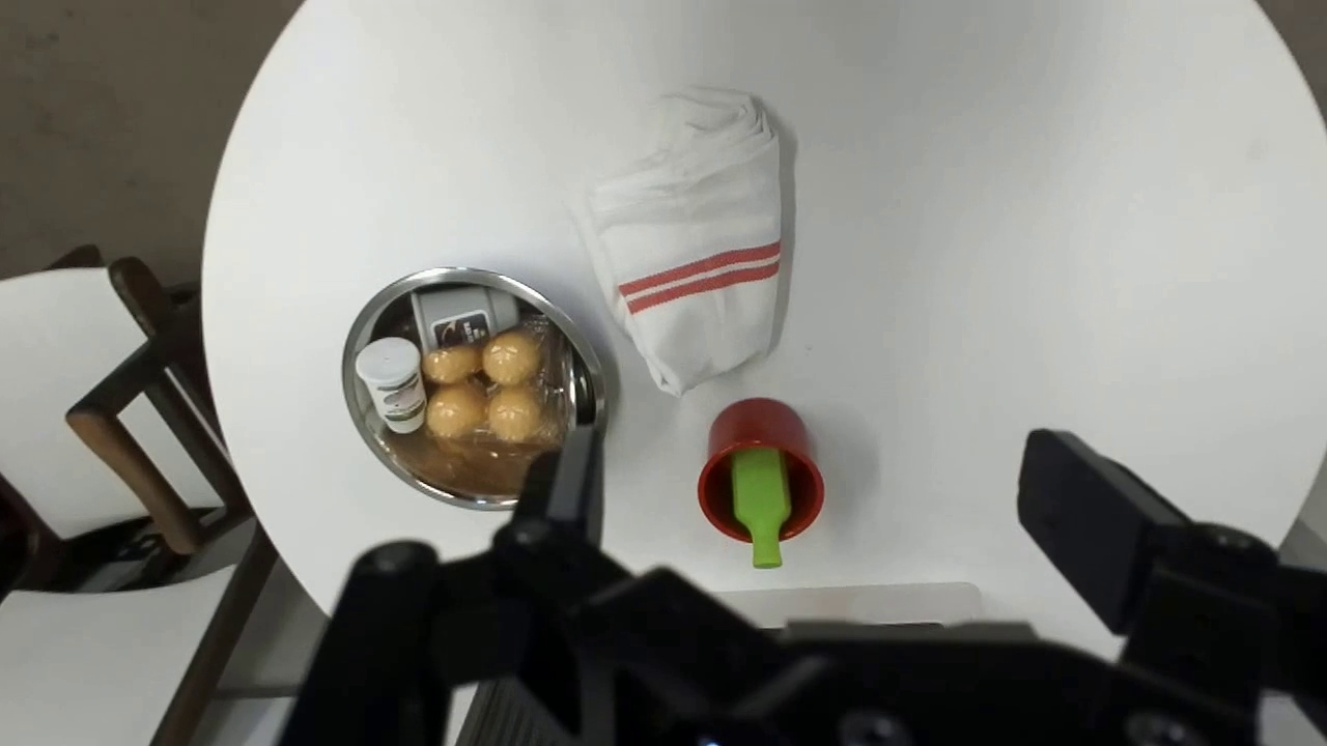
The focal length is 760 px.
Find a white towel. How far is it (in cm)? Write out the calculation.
Pixel: (705, 218)
Endpoints: (648, 108), (748, 360)
Apparent size = √((748 - 648)² + (360 - 108)²) = 271 px
True size ≈ 19.1 cm
Distance from the camera = focal length × true size / apparent size = 760 × 19.1 / 271 = 53.6 cm
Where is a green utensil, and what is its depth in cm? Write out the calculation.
Pixel: (761, 492)
Endpoints: (759, 448), (765, 568)
Apparent size = √((765 - 759)² + (568 - 448)²) = 120 px
True size ≈ 8.7 cm
Distance from the camera = focal length × true size / apparent size = 760 × 8.7 / 120 = 55.1 cm
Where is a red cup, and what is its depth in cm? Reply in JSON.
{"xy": [726, 425], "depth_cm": 57.9}
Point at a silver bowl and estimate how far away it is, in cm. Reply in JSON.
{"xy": [456, 277], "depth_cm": 52.2}
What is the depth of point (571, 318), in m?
0.58
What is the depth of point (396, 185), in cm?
55.3
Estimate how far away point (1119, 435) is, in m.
0.58
